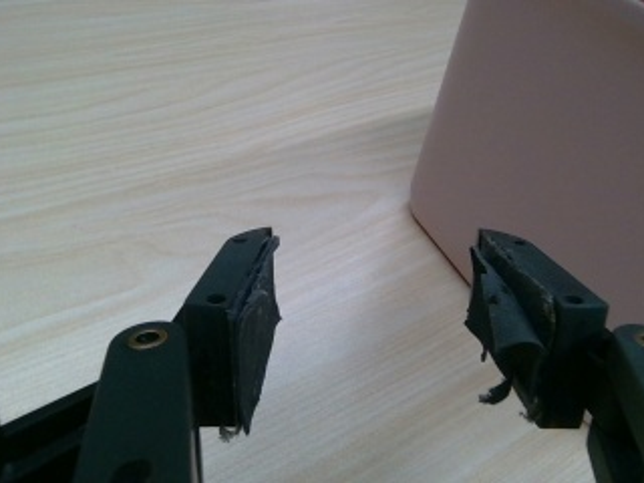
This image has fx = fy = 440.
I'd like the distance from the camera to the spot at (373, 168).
25.1 cm
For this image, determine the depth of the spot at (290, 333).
18.0 cm
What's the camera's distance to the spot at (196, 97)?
27.9 cm
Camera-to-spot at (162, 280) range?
19.0 cm
